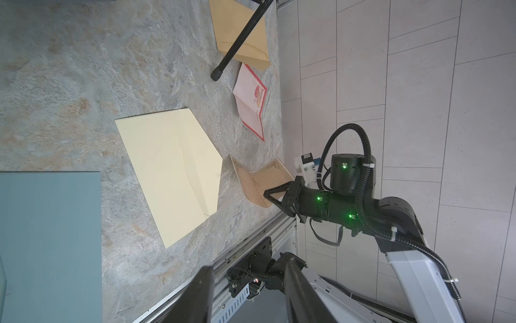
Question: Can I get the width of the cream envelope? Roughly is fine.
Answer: 17 cm

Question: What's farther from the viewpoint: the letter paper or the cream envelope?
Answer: the letter paper

